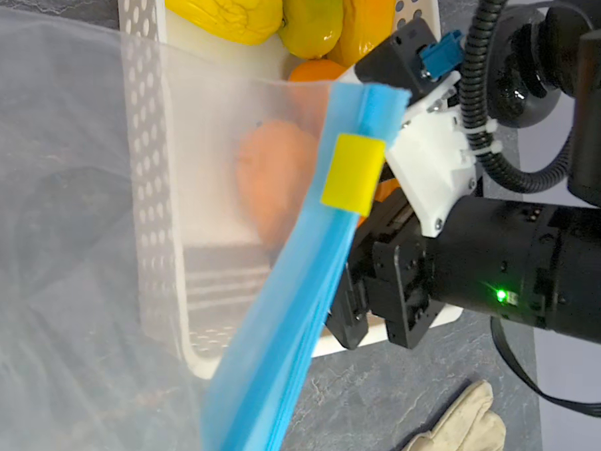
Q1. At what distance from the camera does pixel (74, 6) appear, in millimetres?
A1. 281 millimetres

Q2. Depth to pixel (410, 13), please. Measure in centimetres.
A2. 41.5 centimetres

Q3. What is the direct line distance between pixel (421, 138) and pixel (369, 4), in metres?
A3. 0.222 metres

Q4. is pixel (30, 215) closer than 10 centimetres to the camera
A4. no

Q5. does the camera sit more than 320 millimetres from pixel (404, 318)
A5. no

